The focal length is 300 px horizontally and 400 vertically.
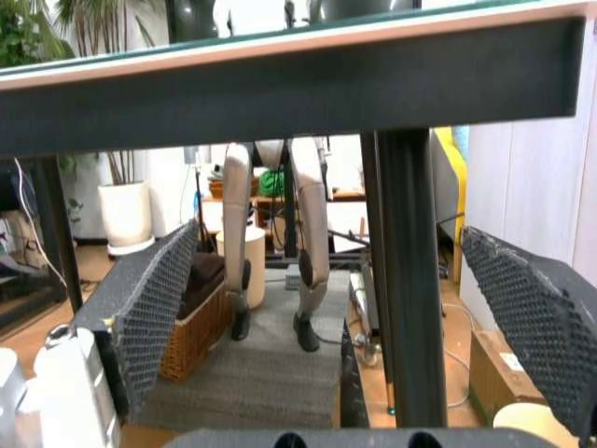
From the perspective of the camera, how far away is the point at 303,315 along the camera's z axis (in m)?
1.211

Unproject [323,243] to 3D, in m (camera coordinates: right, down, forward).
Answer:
(0.090, 0.041, 1.023)

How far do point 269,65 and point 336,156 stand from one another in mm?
2266

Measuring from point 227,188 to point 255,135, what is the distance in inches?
33.68

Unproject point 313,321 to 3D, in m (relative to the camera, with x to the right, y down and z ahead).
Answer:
(0.078, 0.319, 1.366)

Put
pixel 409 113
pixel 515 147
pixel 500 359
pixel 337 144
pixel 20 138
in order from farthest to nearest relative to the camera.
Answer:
pixel 337 144
pixel 515 147
pixel 500 359
pixel 20 138
pixel 409 113

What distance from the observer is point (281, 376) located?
106.9 cm

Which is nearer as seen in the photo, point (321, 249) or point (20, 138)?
point (20, 138)

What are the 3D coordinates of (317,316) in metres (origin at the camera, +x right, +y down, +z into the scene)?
(0.098, 0.313, 1.409)

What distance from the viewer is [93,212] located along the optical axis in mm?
2978

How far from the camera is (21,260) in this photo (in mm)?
2072

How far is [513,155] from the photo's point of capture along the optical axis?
1.150 m

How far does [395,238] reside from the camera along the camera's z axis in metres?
0.270

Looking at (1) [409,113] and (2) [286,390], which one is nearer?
(1) [409,113]

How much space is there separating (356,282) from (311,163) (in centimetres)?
93.0

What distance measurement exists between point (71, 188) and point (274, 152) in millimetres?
2680

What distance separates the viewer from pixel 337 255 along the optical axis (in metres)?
2.023

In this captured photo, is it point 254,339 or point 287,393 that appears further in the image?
point 254,339

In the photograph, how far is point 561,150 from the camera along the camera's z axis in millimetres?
900

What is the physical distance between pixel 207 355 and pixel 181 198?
1.842m

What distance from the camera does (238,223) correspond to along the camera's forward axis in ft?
3.450

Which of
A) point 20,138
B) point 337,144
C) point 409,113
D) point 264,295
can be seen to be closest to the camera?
point 409,113

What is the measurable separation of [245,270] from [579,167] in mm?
1043
